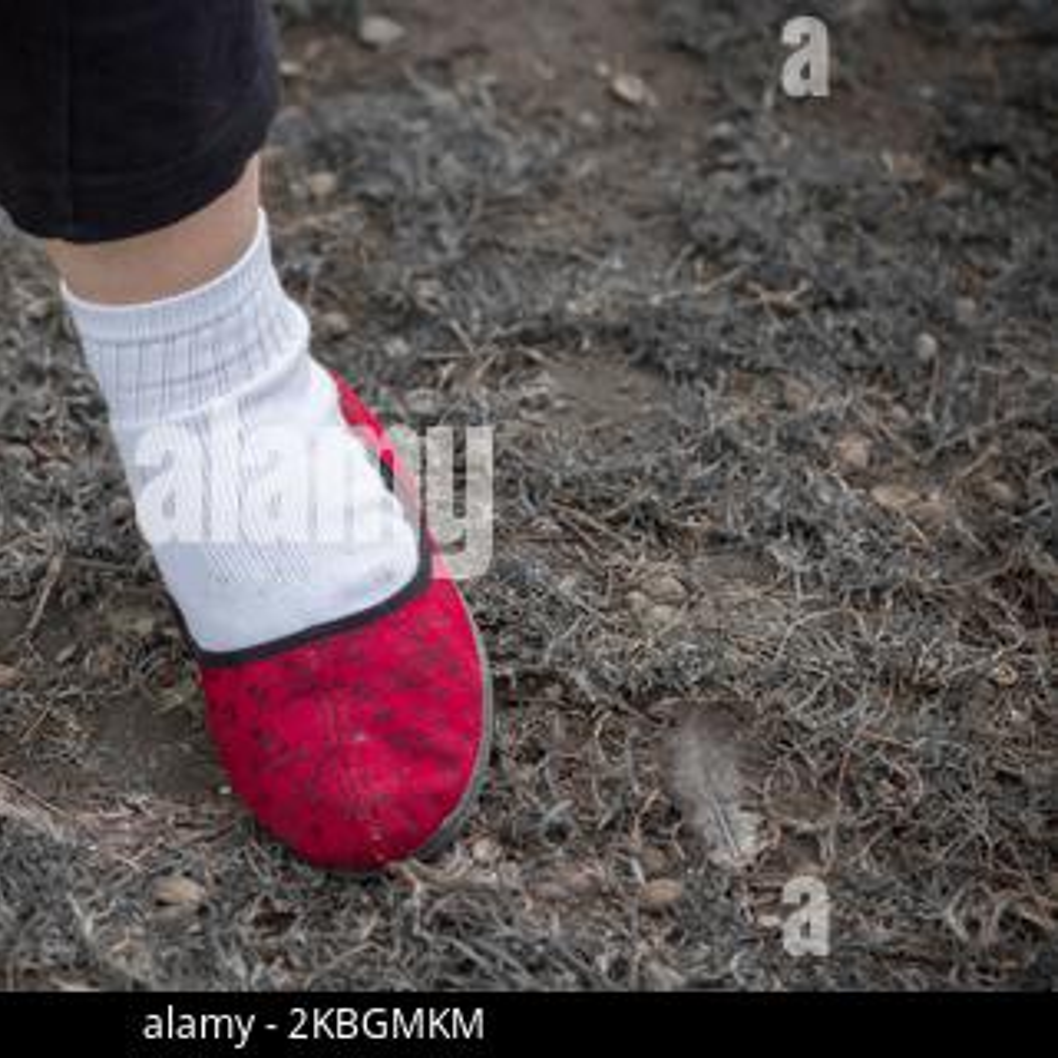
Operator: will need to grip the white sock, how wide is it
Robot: 0.073 m
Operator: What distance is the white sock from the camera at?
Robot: 0.773 m
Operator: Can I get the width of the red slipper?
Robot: 0.095 m
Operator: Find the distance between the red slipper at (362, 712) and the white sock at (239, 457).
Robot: 0.093 m
